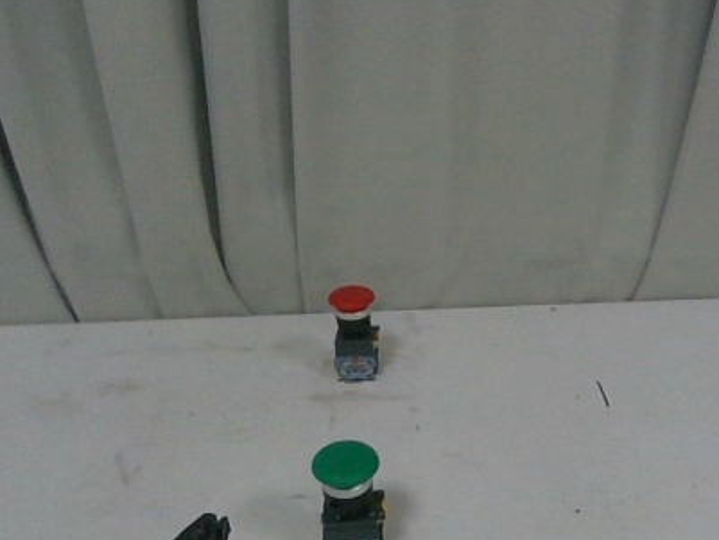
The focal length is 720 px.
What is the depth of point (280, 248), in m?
0.669
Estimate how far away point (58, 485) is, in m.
0.509
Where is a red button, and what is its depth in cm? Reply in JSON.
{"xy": [348, 298], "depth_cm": 58.6}
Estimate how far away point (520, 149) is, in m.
0.622
